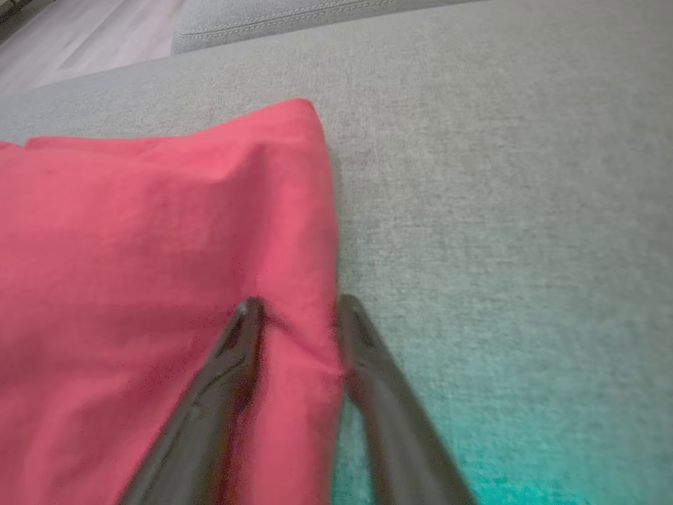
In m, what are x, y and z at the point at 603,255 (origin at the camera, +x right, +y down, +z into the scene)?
(0.071, 0.001, 0.099)

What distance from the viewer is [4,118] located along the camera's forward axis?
23.8 centimetres

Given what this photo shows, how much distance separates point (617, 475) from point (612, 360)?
25 millimetres

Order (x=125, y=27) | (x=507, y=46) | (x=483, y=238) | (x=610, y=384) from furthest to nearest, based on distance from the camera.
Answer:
1. (x=125, y=27)
2. (x=507, y=46)
3. (x=483, y=238)
4. (x=610, y=384)

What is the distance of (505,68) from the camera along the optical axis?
159 millimetres

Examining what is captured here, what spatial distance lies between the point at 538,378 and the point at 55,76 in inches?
72.51

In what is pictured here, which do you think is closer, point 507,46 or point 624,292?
point 624,292

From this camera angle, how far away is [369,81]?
168 millimetres

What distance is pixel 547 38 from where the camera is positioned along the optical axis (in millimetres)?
174

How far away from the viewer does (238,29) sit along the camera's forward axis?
1.282 ft

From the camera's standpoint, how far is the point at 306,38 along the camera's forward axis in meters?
0.218

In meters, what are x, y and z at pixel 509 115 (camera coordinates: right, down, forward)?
(0.063, -0.050, 0.138)

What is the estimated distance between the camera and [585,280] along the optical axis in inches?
3.76

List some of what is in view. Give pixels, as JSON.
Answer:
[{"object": "garment", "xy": [56, 280]}]

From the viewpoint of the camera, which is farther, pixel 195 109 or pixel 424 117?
pixel 195 109

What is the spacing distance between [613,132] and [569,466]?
0.110 meters

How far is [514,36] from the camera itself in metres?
0.179

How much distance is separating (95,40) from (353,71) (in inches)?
73.19
